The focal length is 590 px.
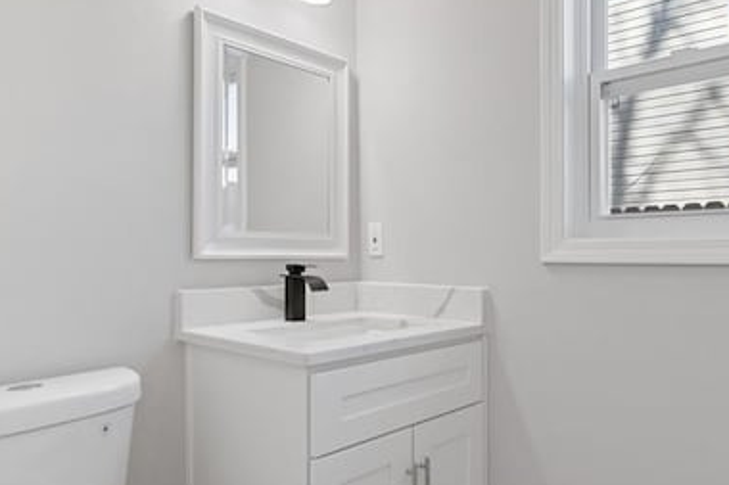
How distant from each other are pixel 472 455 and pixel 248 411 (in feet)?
2.09

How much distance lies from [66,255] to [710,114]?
1553mm

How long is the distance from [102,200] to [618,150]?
4.29 ft

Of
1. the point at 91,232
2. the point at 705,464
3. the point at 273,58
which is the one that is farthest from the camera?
the point at 273,58

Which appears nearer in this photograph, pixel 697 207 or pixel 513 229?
pixel 697 207

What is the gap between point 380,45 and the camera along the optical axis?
198cm

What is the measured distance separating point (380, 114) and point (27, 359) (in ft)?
3.93

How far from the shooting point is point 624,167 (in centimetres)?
151

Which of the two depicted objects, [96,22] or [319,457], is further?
[96,22]

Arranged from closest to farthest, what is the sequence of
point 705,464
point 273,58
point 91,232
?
1. point 705,464
2. point 91,232
3. point 273,58

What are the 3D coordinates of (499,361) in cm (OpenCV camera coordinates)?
(39, 34, 162)

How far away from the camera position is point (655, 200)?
144 cm

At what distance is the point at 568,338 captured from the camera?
1.47m

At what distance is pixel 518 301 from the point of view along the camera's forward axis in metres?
1.58

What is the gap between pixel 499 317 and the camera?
1.62m

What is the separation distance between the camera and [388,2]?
1.96 m

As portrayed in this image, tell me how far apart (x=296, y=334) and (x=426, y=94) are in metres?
0.83

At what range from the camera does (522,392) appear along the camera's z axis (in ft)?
5.13

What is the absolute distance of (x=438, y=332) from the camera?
150 cm

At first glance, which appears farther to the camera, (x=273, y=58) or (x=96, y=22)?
(x=273, y=58)

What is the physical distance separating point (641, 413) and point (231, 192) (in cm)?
123

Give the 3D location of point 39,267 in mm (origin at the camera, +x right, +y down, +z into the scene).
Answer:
(-701, 58, 1388)

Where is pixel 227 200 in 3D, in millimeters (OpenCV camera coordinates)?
(-370, -114, 1697)
